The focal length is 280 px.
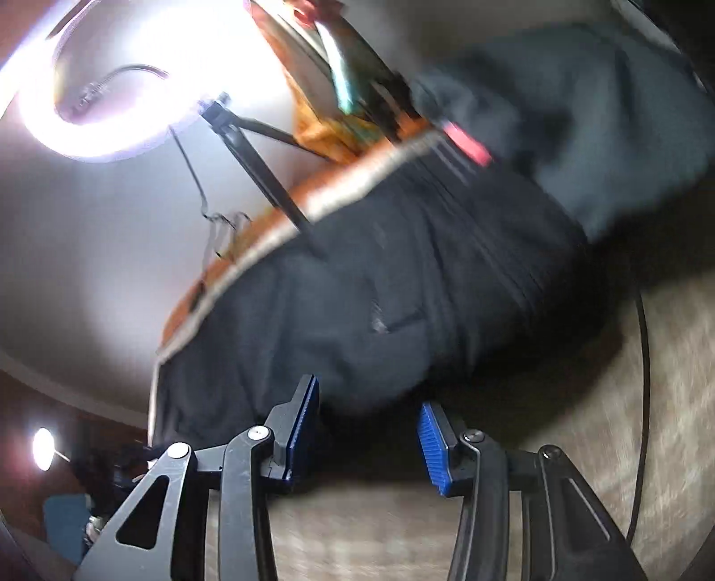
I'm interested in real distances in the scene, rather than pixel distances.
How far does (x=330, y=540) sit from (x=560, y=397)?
16.5 cm

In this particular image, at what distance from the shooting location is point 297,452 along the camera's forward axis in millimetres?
70

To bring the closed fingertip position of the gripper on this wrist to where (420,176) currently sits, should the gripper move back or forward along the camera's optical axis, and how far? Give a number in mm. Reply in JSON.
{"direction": "forward", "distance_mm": 59}

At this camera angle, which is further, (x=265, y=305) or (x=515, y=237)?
(x=265, y=305)

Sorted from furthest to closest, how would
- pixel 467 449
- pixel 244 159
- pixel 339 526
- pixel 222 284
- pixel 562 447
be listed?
1. pixel 222 284
2. pixel 244 159
3. pixel 339 526
4. pixel 562 447
5. pixel 467 449

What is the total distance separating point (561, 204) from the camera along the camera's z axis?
9.6 cm

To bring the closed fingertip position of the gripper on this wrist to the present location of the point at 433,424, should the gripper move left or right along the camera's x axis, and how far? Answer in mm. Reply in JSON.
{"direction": "right", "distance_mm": 23}

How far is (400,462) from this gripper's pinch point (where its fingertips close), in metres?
0.06

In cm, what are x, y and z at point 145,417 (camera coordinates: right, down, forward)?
(-135.6, 69.8, 123.9)

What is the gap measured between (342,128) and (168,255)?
1.271 feet

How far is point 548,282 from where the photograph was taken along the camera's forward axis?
92mm

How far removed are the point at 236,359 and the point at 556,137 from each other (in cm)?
31.3

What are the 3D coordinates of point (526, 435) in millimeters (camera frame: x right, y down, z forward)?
(82, 63, 106)

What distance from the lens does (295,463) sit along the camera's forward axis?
0.07 meters

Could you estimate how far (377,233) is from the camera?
19.9 centimetres

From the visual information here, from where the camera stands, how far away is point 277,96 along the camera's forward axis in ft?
0.83

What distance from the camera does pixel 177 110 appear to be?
18.6 cm

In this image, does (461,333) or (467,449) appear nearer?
(467,449)

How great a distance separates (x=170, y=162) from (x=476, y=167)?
1.239ft

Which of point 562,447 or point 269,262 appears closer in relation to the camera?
point 562,447

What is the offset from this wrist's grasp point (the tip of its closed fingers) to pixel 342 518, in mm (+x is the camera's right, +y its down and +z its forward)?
(-12, 99, 8)

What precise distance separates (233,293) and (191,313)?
0.17 metres

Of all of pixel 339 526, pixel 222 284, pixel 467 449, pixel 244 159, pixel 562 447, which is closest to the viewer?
pixel 467 449

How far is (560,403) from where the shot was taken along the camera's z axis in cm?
10.2

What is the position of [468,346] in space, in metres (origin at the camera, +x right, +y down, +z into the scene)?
(0.043, 0.015, 0.101)

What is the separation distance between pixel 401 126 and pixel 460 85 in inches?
6.17

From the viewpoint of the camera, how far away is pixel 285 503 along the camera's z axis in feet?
0.54
